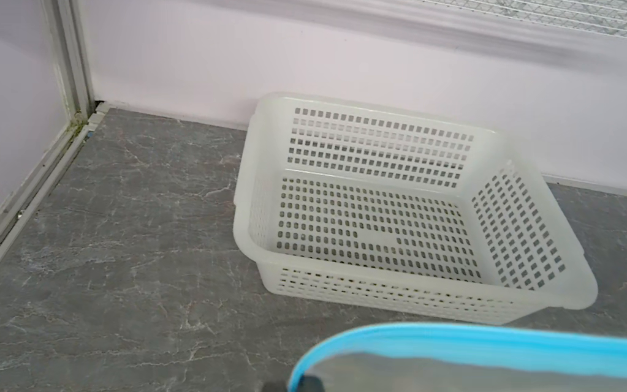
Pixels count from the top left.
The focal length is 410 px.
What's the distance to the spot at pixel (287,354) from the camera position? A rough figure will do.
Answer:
approx. 42 cm
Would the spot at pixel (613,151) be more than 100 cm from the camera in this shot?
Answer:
no
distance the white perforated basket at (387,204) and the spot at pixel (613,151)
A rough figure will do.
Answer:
approx. 41 cm
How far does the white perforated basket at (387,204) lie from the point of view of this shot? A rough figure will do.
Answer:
approx. 58 cm
